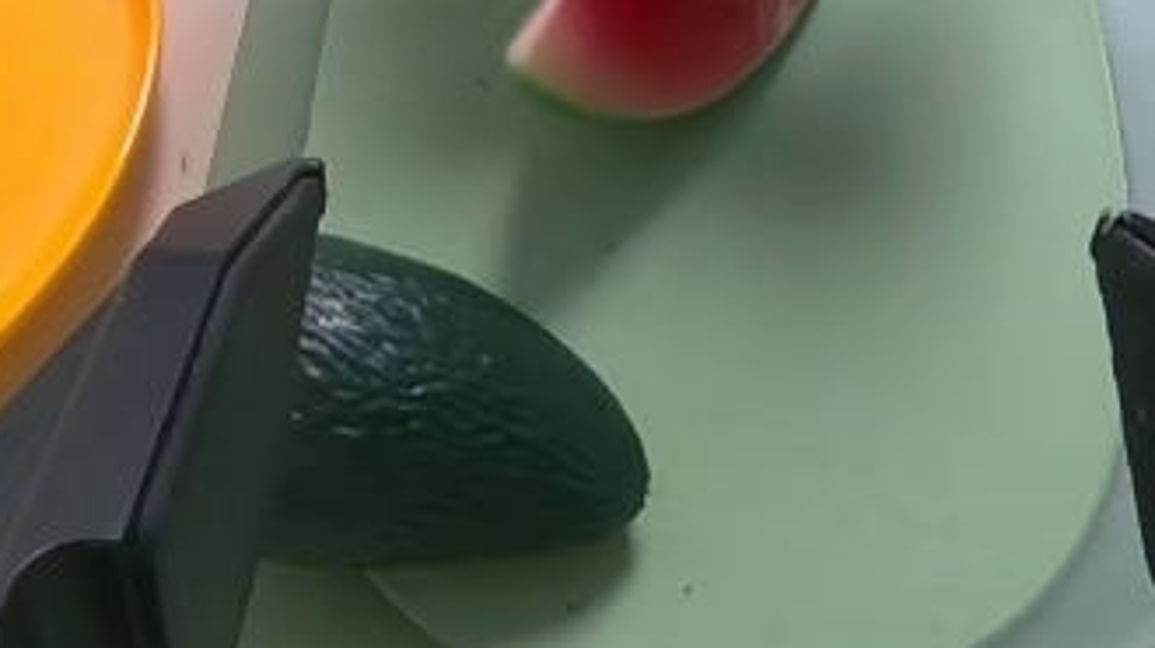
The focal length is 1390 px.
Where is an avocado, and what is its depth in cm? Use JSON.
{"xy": [449, 436], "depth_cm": 21.9}
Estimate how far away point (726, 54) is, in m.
0.274
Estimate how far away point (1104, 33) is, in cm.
30.2
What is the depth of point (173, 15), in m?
0.345
